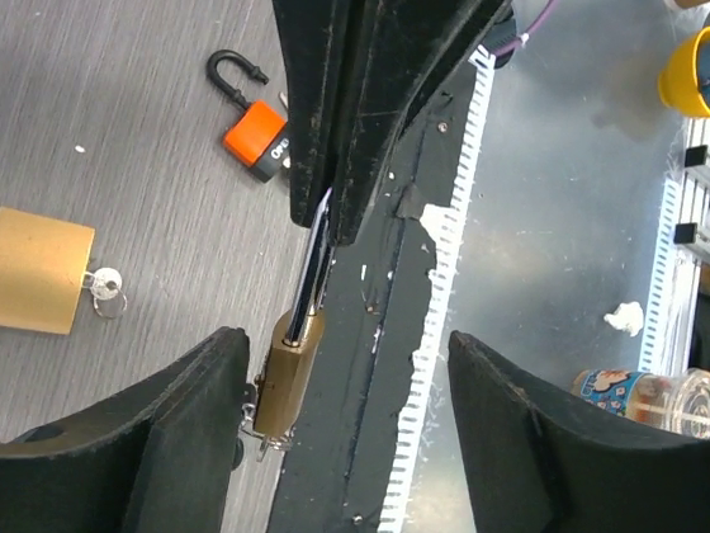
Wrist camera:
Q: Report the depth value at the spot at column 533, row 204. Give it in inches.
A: about 20.9 in
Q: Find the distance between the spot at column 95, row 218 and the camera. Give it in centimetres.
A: about 31.4 cm
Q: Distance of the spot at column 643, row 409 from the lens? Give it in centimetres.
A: about 48.5 cm
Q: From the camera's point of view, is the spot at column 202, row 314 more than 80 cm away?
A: no
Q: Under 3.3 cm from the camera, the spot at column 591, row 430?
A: no
